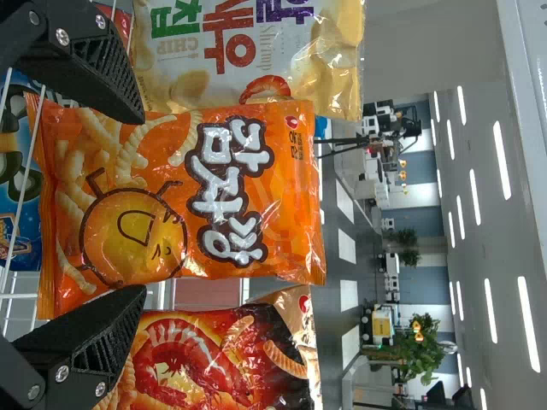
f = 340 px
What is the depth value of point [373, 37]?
approx. 175.5 centimetres
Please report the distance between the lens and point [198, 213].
approx. 24.9 centimetres
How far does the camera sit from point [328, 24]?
approx. 31.1 centimetres
